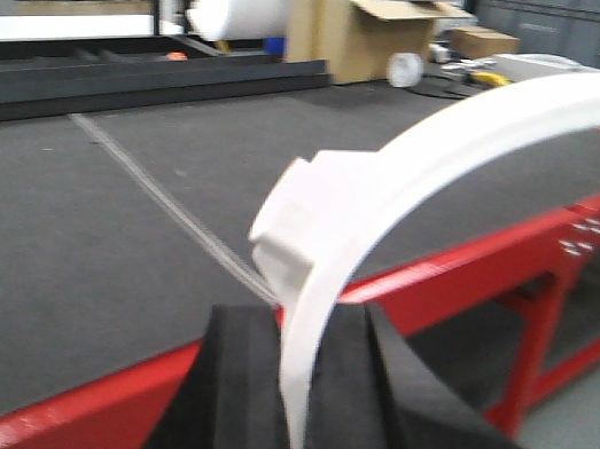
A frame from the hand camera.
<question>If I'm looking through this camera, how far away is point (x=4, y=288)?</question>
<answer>About 70.2 centimeters from the camera.</answer>
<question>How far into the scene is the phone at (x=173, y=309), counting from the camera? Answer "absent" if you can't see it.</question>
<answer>absent</answer>
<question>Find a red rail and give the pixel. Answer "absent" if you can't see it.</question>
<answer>(x=454, y=262)</answer>
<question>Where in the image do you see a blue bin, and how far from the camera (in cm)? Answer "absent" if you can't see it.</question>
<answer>absent</answer>
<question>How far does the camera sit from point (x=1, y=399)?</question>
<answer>Estimated at 54.9 centimeters.</answer>
